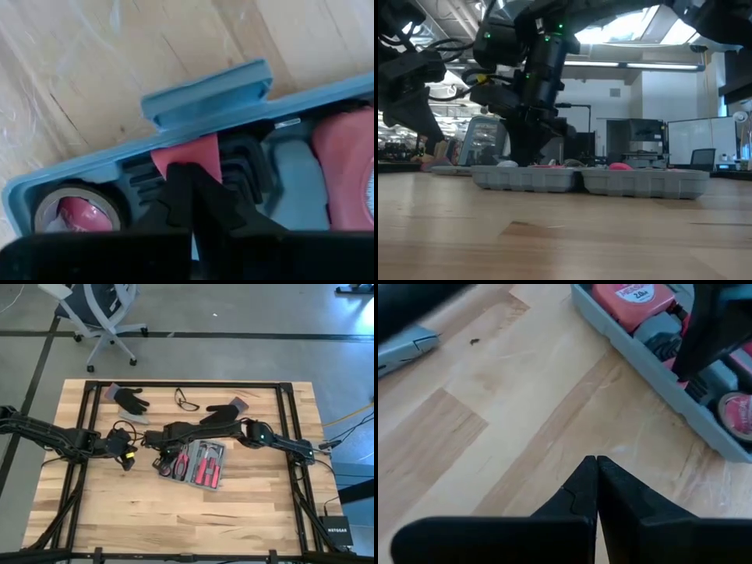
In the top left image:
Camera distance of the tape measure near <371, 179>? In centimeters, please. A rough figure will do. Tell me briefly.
Somewhere near 9 centimetres.
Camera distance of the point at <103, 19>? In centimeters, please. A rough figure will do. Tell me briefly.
Somewhere near 10 centimetres.
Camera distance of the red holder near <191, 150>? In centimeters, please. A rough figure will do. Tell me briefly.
Somewhere near 10 centimetres.
